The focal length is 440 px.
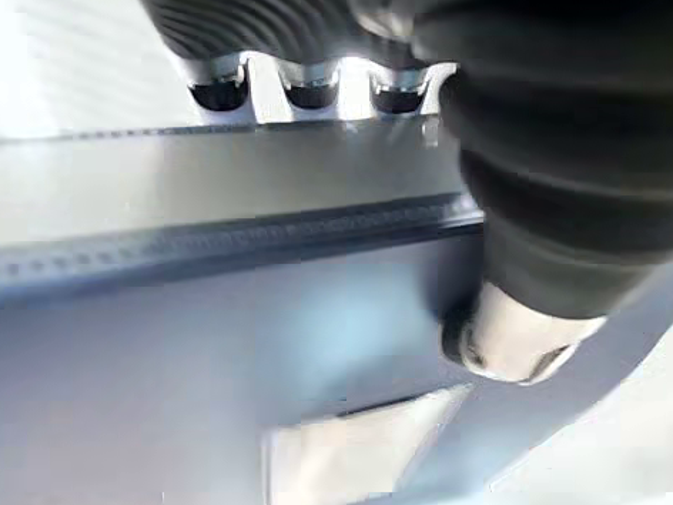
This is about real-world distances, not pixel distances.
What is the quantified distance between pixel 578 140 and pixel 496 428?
5.88 inches

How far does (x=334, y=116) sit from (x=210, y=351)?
3.24 inches

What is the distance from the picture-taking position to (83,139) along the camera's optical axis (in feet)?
0.316

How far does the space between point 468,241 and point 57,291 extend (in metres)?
0.075

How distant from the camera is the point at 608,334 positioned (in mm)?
125

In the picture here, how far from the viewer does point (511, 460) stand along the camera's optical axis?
217 millimetres

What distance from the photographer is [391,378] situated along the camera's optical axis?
128 mm

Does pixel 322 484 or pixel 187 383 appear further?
pixel 322 484

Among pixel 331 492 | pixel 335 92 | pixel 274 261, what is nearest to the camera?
pixel 274 261

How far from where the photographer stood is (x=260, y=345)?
0.101m

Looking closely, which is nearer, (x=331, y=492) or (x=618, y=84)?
(x=618, y=84)

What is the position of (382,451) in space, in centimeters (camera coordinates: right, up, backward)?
(1.7, -7.1, -15.1)

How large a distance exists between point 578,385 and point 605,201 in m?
0.130

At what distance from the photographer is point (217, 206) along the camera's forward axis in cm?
8.6

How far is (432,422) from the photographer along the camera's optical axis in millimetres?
148

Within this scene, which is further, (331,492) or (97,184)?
(331,492)

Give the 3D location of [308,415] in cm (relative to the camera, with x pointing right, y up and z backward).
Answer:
(-0.8, -4.9, -13.0)

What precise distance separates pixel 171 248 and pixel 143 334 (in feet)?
0.066

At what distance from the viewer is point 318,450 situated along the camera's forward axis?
14.6 centimetres

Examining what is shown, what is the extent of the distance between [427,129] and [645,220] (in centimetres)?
6.3

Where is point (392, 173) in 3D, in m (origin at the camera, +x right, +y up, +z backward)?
(0.012, 0.017, -0.100)

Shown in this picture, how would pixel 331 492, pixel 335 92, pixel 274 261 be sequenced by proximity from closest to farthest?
pixel 274 261, pixel 335 92, pixel 331 492

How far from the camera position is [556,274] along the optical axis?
74 mm
